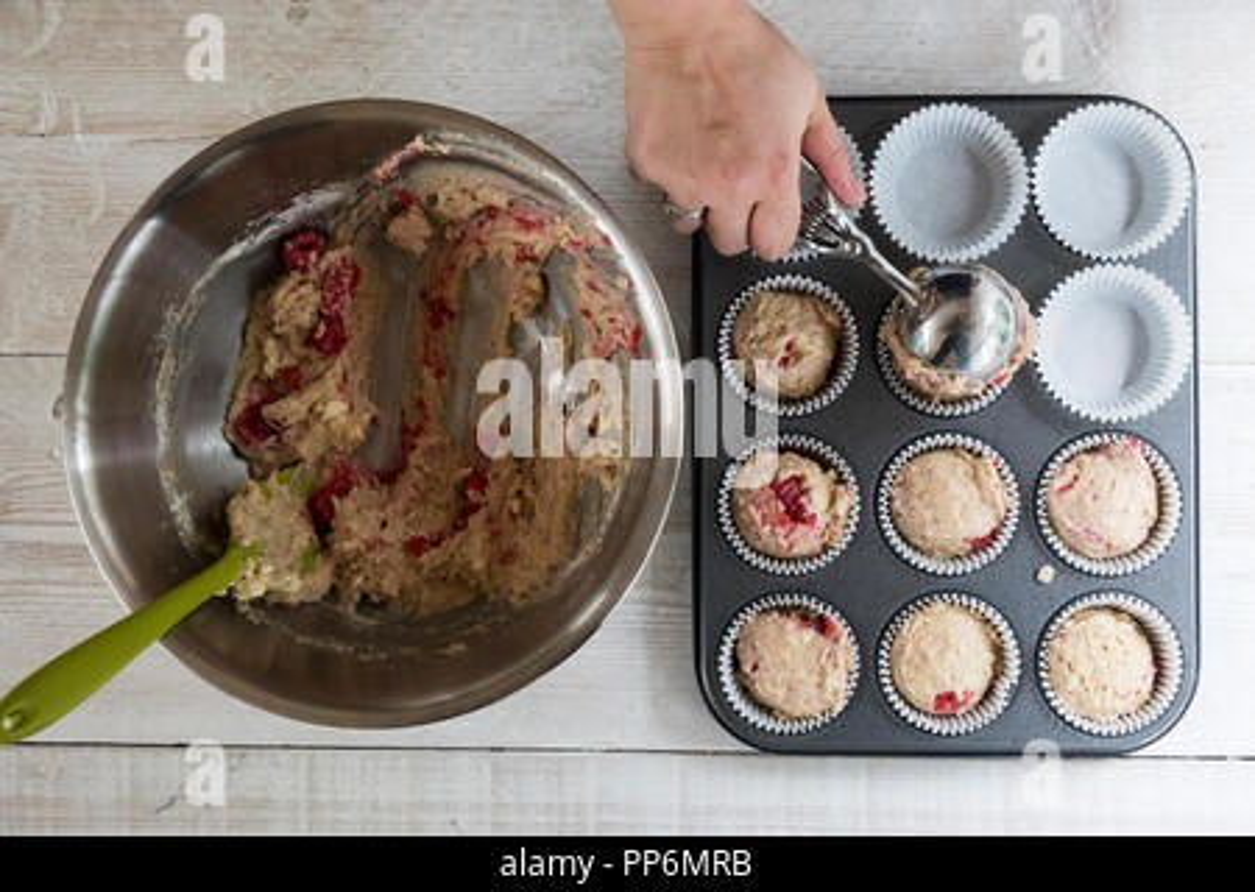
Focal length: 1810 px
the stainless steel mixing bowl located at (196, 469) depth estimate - 33.6 in
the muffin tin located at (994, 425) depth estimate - 36.5 in
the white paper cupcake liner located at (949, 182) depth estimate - 37.3 in
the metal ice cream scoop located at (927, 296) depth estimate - 35.1 in
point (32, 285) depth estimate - 38.6 in
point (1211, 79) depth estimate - 38.1 in
